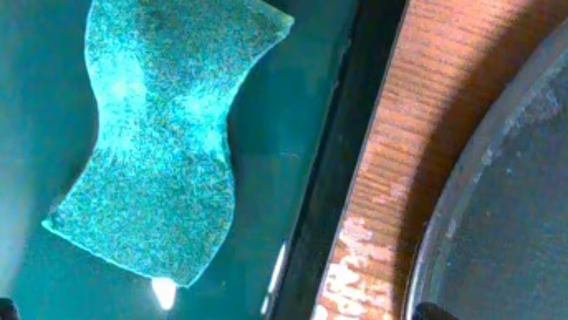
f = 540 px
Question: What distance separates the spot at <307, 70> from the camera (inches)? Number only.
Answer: 8.7

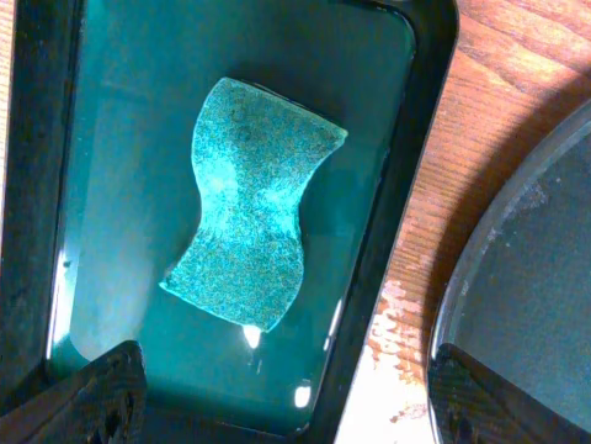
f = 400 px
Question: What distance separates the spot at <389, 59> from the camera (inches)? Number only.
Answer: 8.2

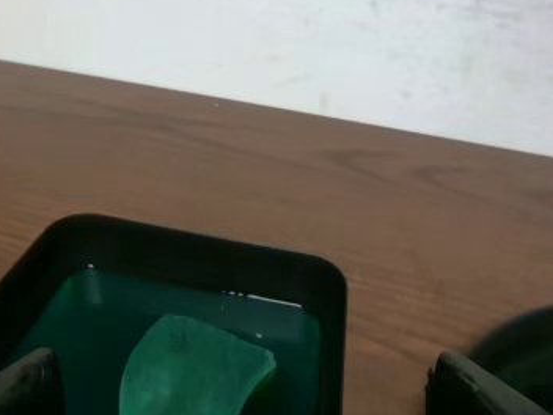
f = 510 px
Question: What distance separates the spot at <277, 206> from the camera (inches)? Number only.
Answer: 17.2

